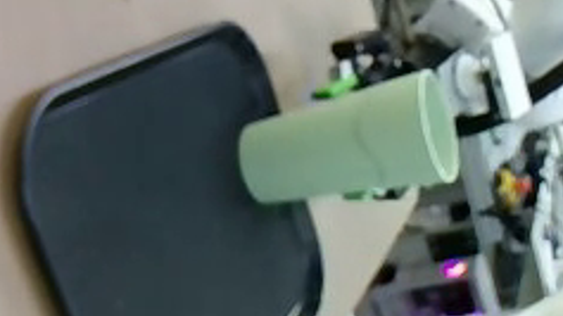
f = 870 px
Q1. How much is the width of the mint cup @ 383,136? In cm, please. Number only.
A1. 7

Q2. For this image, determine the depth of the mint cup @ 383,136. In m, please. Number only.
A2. 0.63

